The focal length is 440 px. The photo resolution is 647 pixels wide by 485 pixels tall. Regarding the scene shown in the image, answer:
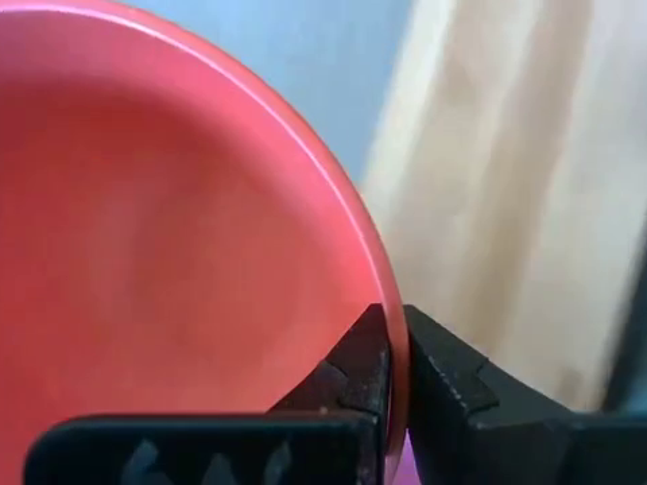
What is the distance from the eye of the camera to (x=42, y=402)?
0.14 meters

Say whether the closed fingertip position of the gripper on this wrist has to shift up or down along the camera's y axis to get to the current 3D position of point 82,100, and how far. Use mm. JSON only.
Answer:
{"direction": "up", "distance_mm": 56}

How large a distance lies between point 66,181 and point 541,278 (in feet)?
0.72

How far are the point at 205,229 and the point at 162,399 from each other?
0.06m

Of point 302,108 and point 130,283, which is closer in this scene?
point 130,283

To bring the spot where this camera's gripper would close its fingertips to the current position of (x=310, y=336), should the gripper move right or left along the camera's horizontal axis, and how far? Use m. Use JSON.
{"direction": "left", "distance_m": 0.021}

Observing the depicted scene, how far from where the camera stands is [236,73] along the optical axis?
0.09 meters

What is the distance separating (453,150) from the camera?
229mm

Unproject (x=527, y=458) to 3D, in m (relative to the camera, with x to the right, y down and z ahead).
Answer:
(0.020, 0.021, 0.041)

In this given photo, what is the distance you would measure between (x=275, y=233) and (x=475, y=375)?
68mm

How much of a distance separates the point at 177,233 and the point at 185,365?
4.1cm

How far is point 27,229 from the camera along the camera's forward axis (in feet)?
0.43

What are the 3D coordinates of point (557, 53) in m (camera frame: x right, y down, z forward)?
(0.127, -0.103, 0.229)

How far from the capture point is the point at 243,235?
124 mm

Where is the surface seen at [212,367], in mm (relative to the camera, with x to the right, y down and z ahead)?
(-34, 38, 135)

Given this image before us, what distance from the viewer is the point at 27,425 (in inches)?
5.40

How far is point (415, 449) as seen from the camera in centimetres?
8.3

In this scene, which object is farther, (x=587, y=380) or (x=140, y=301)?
(x=587, y=380)

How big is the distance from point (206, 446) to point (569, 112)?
0.26m

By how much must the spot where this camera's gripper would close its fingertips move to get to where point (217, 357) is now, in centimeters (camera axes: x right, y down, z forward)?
(-4.9, 1.5, 2.6)

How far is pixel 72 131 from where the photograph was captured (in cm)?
12.0

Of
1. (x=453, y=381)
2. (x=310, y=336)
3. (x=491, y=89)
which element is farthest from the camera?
(x=491, y=89)

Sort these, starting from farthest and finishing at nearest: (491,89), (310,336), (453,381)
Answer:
(491,89)
(310,336)
(453,381)

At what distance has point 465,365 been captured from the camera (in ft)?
0.23

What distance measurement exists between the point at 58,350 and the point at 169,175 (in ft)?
0.22

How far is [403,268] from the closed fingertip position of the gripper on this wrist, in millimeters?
124
